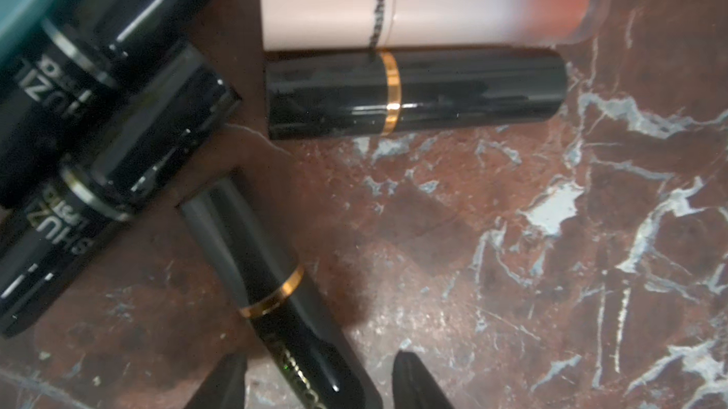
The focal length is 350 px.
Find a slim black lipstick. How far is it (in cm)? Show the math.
Pixel: (279, 307)
Edge pixels: (255, 335), (319, 293)
Size in pixels = √((319 − 255)² + (335 − 293)²) = 77 px
Physical size ≈ 1.9 cm
Distance from the camera = focal length × physical size ÷ size in pixels = 350 × 1.9 ÷ 77 = 8.6 cm
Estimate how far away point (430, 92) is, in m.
0.09
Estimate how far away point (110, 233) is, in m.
0.08
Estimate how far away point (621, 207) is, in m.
0.12
